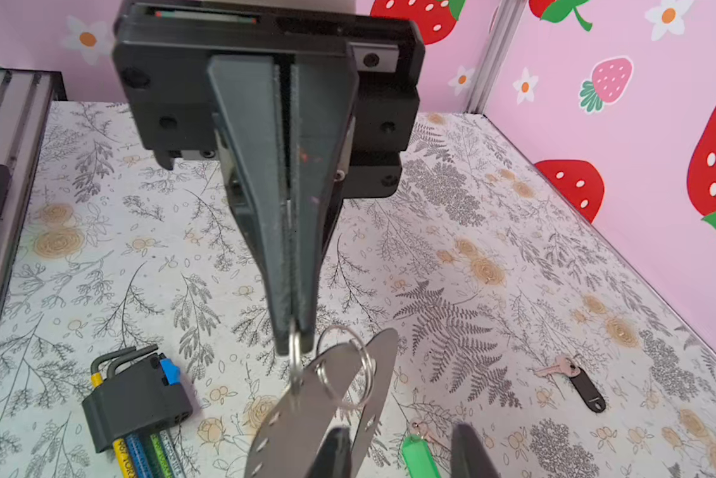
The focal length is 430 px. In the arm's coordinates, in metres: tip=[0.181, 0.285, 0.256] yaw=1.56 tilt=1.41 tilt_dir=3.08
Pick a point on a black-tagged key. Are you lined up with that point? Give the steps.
Black-tagged key: at (582, 388)
Going straight down, the gripper lands: below the picture
Offset right in the picture ~ 0.265 m
Offset up in the picture ~ 0.200 m
Picture right, in the arm's axes = (cos(yaw), sin(yaw)) = (cos(1.56), sin(1.56)) = (0.011, 1.000)
Picture up, in the arm's axes = (-sin(yaw), cos(yaw)) = (-1.000, 0.011)
Move = offset right * picture right + offset up * picture up = 0.265 * (0.011, 1.000) + 0.200 * (-1.000, 0.011) = (-0.197, 0.267) m
New position = tip + move = (0.181, 0.285) + (-0.197, 0.267) = (-0.016, 0.552) m
Length of the move = sqrt((-0.197)**2 + 0.267**2) = 0.332 m
Lined up (within 0.02 m)? 0.332 >= 0.02, so no
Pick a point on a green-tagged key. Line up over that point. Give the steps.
Green-tagged key: at (421, 471)
Going straight down, the gripper lands: below the picture
Offset right in the picture ~ 0.088 m
Offset up in the picture ~ 0.108 m
Picture right, in the arm's axes = (cos(yaw), sin(yaw)) = (cos(1.56), sin(1.56)) = (0.011, 1.000)
Picture up, in the arm's axes = (-sin(yaw), cos(yaw)) = (-1.000, 0.011)
Move = offset right * picture right + offset up * picture up = 0.088 * (0.011, 1.000) + 0.108 * (-1.000, 0.011) = (-0.107, 0.089) m
New position = tip + move = (0.181, 0.285) + (-0.107, 0.089) = (0.074, 0.374) m
Length of the move = sqrt((-0.107)**2 + 0.089**2) = 0.139 m
Lined up before the move (within 0.02 m)? 0.139 >= 0.02, so no
